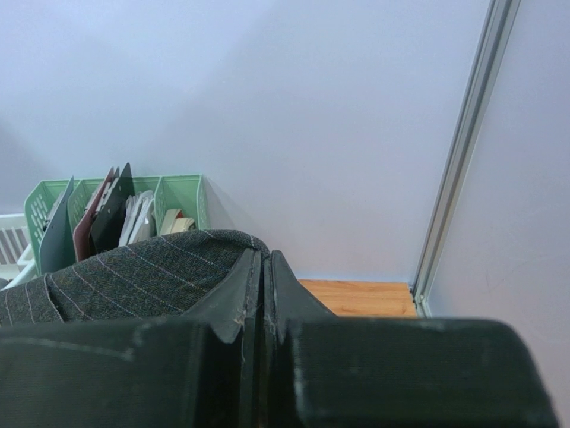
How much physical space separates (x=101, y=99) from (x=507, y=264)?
0.731 meters

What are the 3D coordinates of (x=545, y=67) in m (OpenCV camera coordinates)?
(0.331, -0.186, 0.497)

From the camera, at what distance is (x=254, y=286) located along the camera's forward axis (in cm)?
10.2

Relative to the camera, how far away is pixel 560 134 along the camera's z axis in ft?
1.554

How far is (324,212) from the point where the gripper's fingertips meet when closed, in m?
0.667

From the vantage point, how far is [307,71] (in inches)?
25.28

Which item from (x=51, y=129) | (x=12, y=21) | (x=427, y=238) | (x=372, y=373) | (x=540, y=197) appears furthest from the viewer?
(x=427, y=238)

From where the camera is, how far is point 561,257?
47.1 cm

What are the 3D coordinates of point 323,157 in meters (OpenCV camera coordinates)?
(0.072, -0.107, 0.736)

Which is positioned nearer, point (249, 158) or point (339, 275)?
point (249, 158)

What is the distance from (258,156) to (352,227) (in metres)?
0.258

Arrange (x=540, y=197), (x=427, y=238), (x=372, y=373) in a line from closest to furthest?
(x=372, y=373) < (x=540, y=197) < (x=427, y=238)

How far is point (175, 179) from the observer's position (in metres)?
0.764

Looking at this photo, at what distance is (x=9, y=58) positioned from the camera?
644 mm

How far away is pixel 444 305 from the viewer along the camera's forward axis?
0.795 meters

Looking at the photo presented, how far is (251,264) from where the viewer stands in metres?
0.123

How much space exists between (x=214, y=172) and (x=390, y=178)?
347mm

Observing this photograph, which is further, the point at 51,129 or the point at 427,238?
the point at 427,238

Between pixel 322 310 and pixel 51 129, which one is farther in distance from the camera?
pixel 51 129

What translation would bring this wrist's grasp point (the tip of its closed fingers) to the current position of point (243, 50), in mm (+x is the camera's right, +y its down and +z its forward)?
(-60, -285, 476)

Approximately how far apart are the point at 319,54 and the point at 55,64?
46.0 centimetres

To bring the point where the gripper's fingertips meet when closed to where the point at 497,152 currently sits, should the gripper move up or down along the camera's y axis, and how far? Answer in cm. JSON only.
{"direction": "up", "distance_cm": 11.2}

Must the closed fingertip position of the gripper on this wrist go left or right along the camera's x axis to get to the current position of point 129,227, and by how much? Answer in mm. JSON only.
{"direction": "left", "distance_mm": 257}

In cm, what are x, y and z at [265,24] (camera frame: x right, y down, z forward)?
(-3.1, -30.0, 60.2)

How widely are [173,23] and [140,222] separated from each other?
33.3 centimetres

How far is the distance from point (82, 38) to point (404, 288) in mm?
815

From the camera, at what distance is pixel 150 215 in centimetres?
69.1
